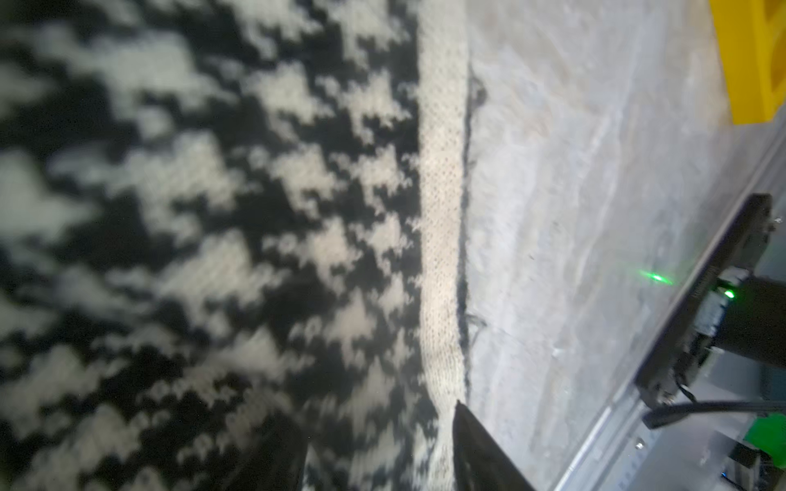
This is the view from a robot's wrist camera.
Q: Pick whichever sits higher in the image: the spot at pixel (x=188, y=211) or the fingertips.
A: The spot at pixel (x=188, y=211).
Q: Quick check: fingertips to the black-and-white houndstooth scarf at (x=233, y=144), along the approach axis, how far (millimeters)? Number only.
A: 14
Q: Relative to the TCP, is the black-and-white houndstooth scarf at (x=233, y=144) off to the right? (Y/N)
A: N.
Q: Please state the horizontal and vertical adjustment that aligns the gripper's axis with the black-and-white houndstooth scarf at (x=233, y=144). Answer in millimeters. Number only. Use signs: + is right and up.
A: [-40, 80]
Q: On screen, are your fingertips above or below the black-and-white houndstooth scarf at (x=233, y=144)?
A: Below.
